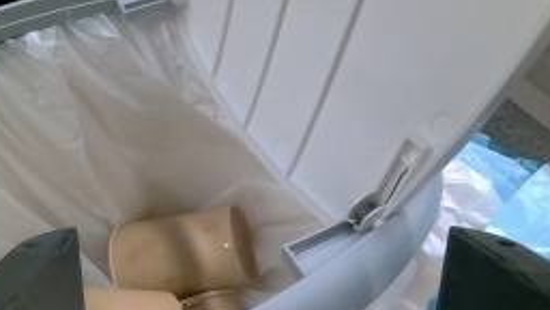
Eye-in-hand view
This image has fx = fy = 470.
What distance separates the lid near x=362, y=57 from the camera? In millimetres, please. 133
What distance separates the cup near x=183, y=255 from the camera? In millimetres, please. 297
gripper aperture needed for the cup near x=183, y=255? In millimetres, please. 54
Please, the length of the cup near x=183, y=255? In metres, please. 0.092
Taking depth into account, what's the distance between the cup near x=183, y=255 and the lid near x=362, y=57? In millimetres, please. 189
